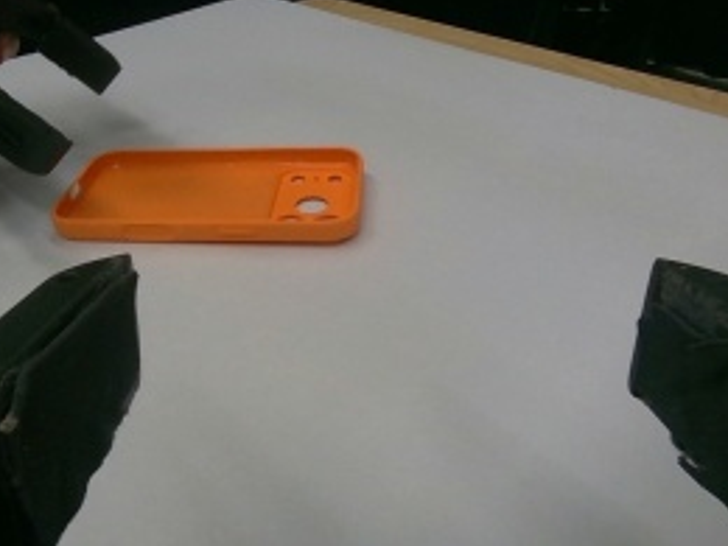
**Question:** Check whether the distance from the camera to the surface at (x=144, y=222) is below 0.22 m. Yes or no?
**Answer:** no

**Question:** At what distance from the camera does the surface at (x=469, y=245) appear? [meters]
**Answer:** ~0.289 m

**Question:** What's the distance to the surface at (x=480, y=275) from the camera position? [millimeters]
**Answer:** ~271 mm

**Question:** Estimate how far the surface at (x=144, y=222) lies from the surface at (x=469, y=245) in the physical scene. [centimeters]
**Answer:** ~15.4 cm

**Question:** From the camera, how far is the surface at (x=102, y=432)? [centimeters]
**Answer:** ~7.9 cm

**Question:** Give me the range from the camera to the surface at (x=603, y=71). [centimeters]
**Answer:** ~51.6 cm

